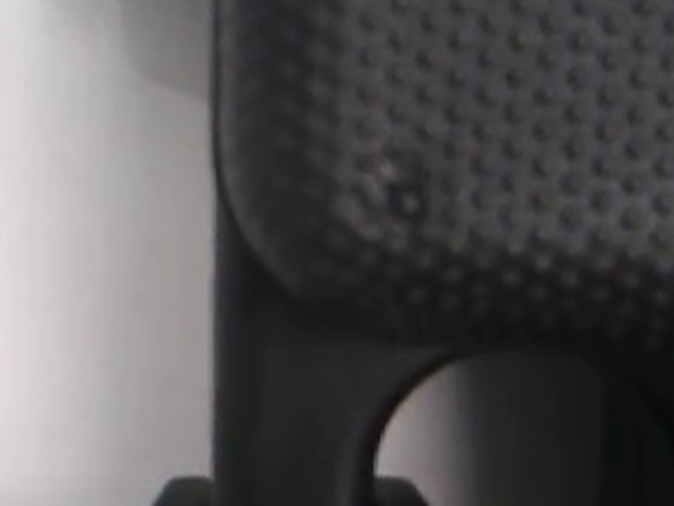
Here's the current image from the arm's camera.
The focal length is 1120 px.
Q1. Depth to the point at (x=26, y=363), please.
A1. roughly 126 mm

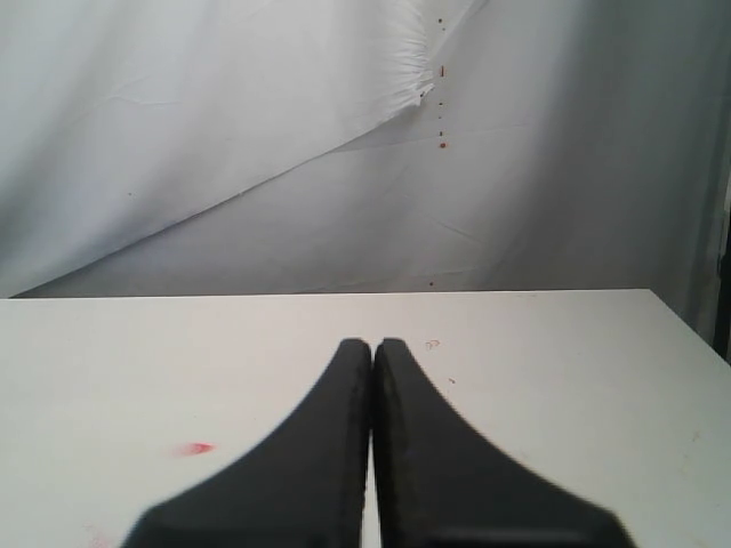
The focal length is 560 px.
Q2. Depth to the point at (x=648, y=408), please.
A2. roughly 480 mm

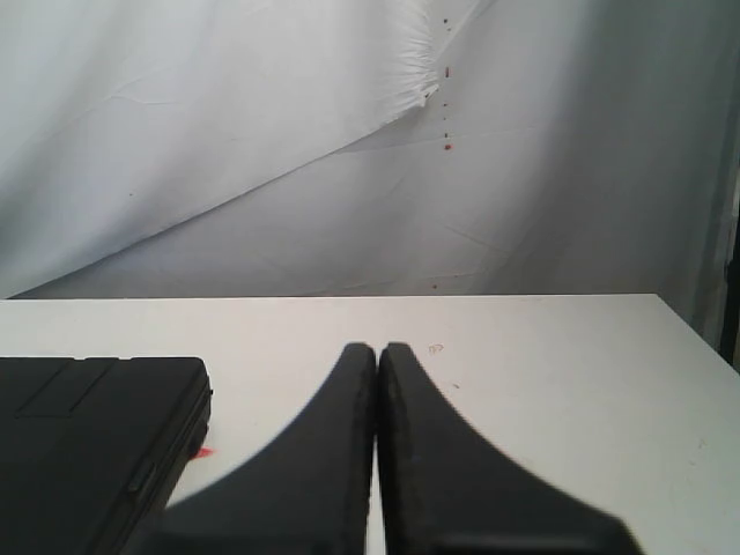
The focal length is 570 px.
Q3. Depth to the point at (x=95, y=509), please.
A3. roughly 320 mm

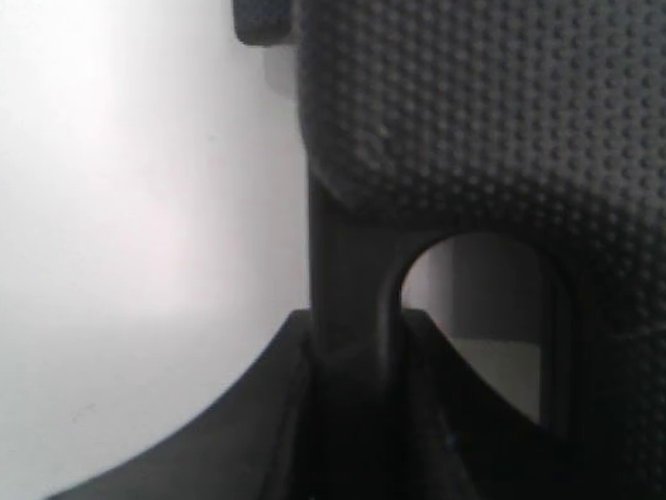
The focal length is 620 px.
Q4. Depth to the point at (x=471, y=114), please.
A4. roughly 71 mm

